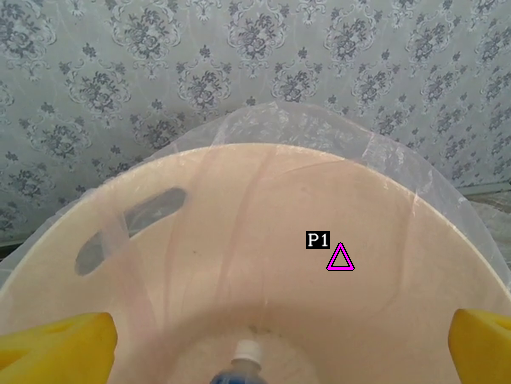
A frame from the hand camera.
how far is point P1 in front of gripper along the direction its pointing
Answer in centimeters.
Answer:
17.8cm
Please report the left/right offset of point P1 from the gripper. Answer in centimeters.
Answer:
Right by 5.3cm
